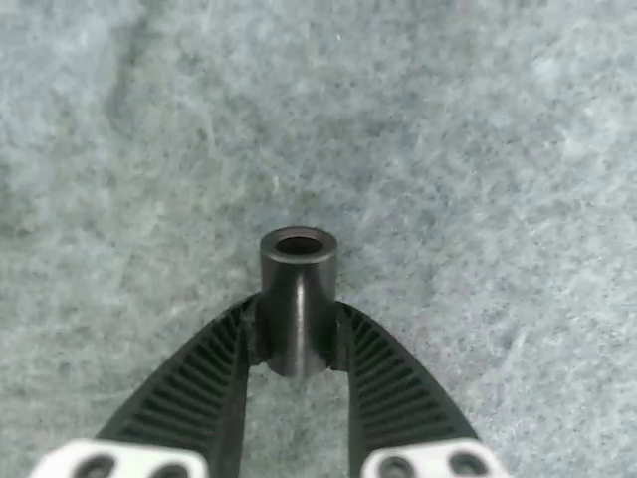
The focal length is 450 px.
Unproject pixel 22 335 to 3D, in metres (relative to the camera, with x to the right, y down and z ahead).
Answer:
(-0.088, 0.027, 0.129)

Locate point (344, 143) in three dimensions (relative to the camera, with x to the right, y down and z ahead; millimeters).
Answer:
(5, -28, 132)

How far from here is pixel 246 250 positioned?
0.13m

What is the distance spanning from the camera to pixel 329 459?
0.14 m

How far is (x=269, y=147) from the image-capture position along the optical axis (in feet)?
0.43

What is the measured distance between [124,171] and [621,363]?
0.540ft

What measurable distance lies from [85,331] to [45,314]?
0.01 m

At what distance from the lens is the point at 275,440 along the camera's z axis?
138 millimetres

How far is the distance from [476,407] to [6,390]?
14.1 cm

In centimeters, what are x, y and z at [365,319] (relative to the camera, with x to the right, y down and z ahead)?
(1.0, 2.1, 11.7)

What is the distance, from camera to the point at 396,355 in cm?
10.3

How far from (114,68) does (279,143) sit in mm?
49

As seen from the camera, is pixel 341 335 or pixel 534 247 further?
pixel 534 247

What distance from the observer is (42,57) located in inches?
4.87

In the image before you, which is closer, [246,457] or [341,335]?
[341,335]

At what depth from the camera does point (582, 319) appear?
0.14 m

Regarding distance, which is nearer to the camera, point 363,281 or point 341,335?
point 341,335

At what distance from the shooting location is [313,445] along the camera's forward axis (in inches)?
5.48

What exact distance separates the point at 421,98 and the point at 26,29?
11.2cm

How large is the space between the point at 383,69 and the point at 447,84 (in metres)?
0.02

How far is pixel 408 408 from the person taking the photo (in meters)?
0.09
